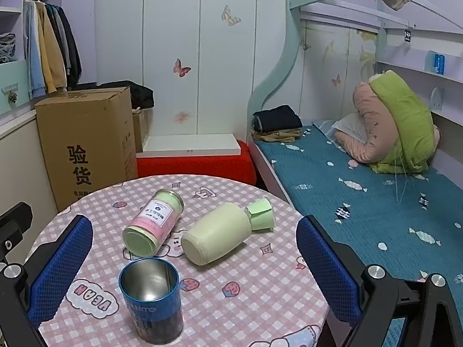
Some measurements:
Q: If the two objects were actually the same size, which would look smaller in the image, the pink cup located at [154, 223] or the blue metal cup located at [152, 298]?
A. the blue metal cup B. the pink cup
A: B
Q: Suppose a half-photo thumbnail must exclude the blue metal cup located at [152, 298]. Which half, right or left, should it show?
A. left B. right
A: B
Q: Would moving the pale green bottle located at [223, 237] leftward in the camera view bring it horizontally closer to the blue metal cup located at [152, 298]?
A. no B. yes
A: B
